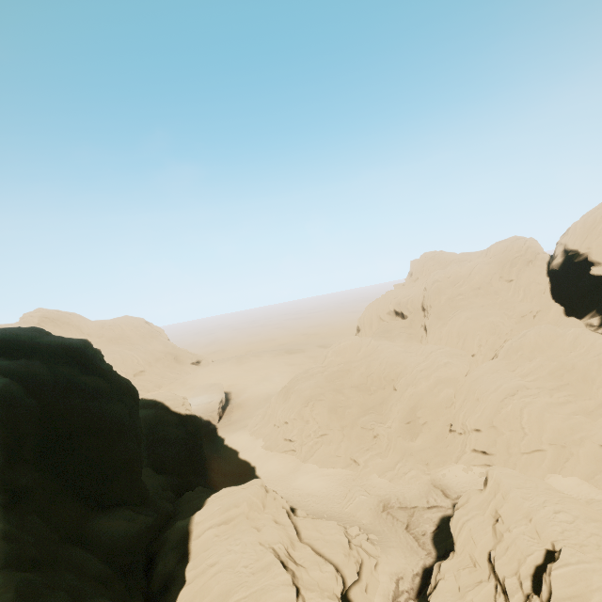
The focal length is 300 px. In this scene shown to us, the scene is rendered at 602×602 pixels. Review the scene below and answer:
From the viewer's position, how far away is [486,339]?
48906mm

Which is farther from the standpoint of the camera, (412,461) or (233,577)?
(412,461)

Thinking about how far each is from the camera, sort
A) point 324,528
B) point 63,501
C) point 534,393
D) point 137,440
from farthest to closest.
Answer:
point 534,393 → point 137,440 → point 324,528 → point 63,501

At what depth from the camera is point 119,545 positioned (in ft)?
68.2

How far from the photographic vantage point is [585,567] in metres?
14.2

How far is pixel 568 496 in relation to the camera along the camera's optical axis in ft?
65.0

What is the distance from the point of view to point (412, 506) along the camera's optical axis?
113 ft

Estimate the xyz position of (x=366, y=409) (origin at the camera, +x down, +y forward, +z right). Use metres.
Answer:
(16.51, 45.75, 9.94)

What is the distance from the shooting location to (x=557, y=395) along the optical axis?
36625 millimetres

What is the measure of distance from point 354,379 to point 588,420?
28330 millimetres

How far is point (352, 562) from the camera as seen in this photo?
2309 centimetres

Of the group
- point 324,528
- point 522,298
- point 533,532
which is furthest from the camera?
point 522,298

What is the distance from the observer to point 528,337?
42625 millimetres

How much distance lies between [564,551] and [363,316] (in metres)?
57.0

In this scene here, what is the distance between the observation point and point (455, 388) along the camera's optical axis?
42188mm

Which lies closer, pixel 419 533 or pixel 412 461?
pixel 419 533

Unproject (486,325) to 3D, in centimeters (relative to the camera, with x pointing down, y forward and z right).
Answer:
(404, 4884, 3015)

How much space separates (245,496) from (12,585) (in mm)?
13777

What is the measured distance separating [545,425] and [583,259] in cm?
2701

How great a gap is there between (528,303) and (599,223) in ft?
48.4

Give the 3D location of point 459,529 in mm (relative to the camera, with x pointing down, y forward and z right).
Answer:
(16032, 21156, 11140)

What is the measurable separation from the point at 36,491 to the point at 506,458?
46.1 metres

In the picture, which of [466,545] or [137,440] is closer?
[466,545]
